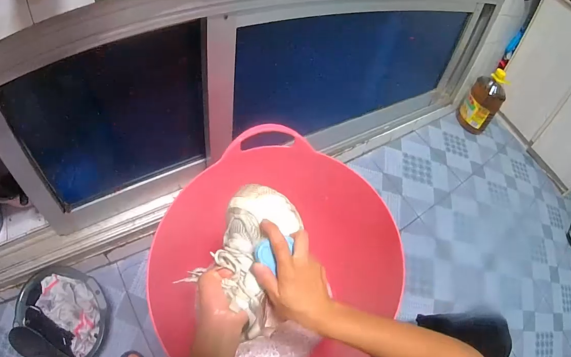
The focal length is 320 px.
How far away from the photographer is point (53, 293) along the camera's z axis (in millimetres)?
590

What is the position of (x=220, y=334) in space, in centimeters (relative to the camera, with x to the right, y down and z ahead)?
(-8.0, 19.8, 35.8)

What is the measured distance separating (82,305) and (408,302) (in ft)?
2.850

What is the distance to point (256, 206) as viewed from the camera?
42.1cm

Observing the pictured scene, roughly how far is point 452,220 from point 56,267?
1.259 meters

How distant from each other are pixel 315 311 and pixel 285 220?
13.6 centimetres

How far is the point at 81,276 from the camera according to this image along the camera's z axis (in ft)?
2.140

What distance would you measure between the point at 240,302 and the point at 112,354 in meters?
0.516

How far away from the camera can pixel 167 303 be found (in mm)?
416

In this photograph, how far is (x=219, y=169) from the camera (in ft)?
1.800

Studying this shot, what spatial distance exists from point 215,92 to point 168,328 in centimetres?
41.1

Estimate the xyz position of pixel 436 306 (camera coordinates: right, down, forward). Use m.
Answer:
(0.464, 0.391, 0.831)

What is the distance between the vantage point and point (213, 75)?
0.532 metres

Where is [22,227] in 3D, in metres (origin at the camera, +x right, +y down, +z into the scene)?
(-0.780, 0.155, 0.690)

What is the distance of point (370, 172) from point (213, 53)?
2.432 feet

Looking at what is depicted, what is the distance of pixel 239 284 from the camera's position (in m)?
0.403

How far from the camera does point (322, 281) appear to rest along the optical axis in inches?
16.00

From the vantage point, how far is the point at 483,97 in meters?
1.217
